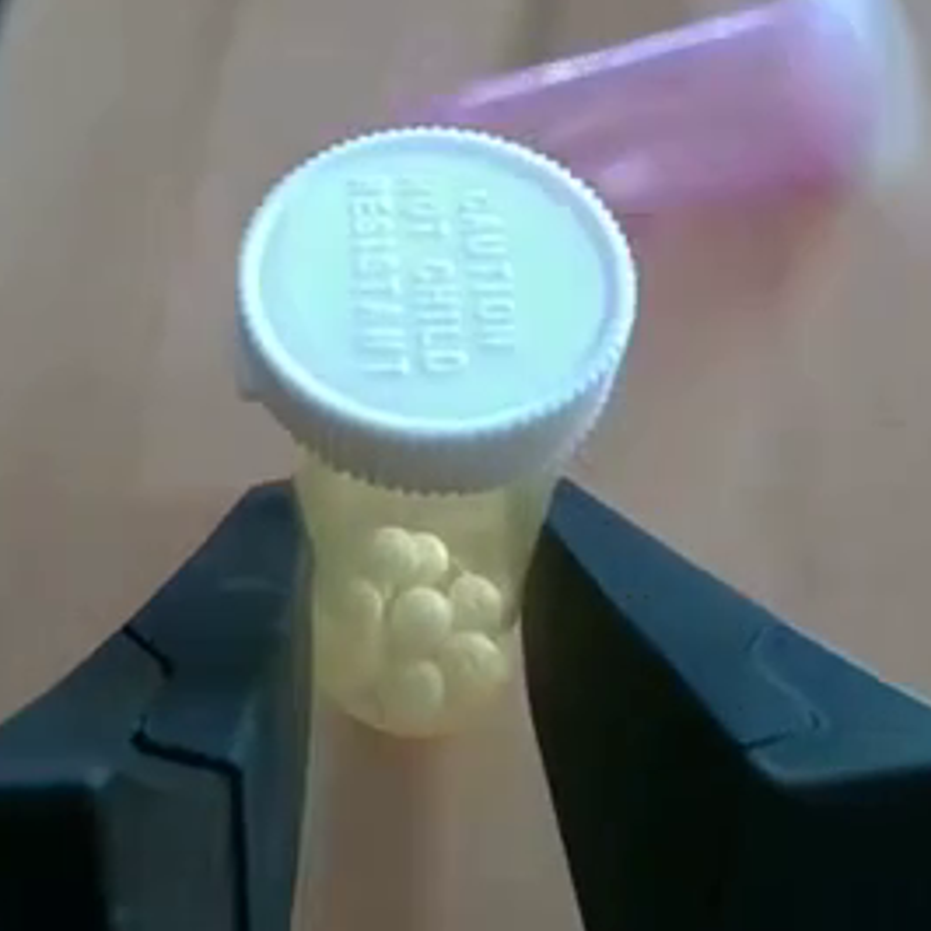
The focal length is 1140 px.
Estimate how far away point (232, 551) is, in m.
0.088
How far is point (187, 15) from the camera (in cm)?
21.2
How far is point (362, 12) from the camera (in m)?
0.201
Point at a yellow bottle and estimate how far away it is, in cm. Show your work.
Position in the image: (435, 267)
Edge pixels: (248, 367), (559, 475)
Size in pixels = √((559 - 248)² + (475 - 367)²) = 329 px
Real size ≈ 2.1 cm
Distance from the camera = focal length × real size / size in pixels = 1140 × 2.1 / 329 = 7.3 cm
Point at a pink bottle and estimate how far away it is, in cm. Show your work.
Position in the image: (747, 106)
Edge pixels: (650, 37), (702, 204)
Size in pixels = √((702 - 650)² + (204 - 37)²) = 175 px
Real size ≈ 2.4 cm
Distance from the camera = focal length × real size / size in pixels = 1140 × 2.4 / 175 = 15.6 cm
